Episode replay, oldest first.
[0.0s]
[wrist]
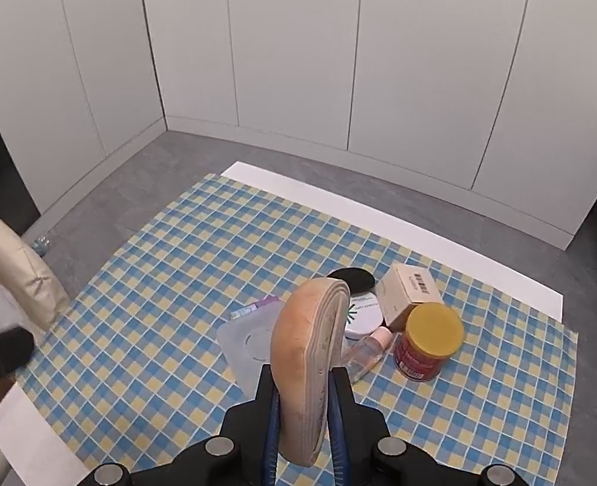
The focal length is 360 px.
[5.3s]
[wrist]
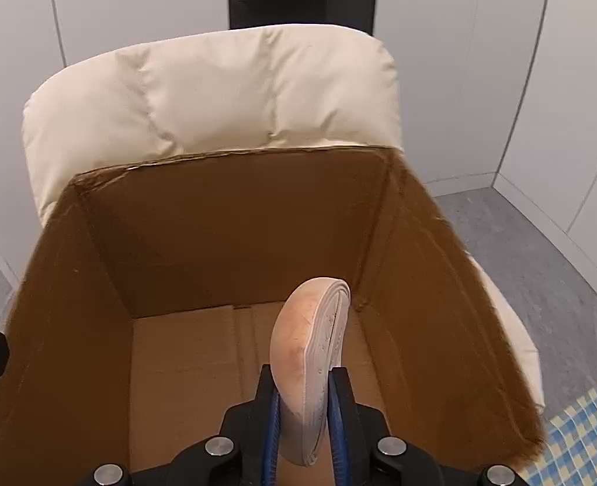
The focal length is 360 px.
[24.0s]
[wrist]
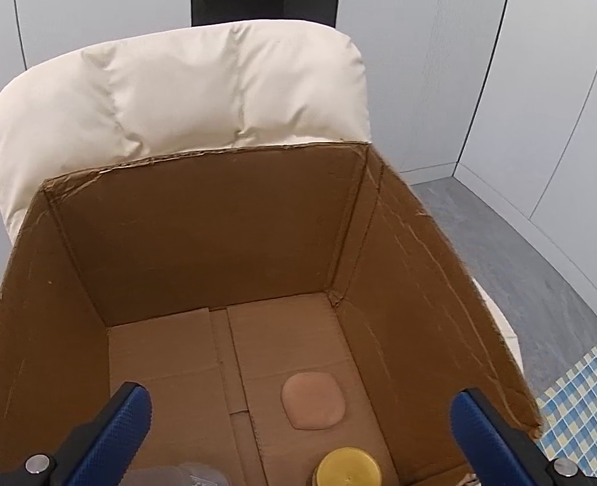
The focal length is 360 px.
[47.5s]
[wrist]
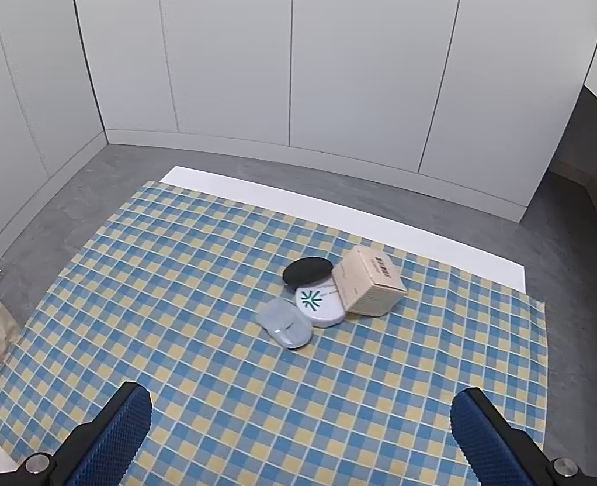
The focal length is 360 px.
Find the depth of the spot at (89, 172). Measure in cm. 134.0
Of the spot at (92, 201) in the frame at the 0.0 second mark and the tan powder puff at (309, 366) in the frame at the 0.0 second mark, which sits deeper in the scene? spot at (92, 201) in the frame at the 0.0 second mark
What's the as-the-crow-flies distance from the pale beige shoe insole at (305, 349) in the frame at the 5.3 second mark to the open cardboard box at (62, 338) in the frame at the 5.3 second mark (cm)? 23.0
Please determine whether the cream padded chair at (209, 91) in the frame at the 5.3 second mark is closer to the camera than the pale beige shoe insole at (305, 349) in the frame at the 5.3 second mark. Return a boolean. false
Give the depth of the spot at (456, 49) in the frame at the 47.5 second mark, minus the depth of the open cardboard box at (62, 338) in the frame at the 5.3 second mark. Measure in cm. 63.1
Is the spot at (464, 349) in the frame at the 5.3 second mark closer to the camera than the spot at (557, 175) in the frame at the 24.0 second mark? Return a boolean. true
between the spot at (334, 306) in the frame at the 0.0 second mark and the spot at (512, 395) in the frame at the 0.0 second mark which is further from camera spot at (512, 395) in the frame at the 0.0 second mark
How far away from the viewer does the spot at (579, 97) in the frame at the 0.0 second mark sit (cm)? 74.3
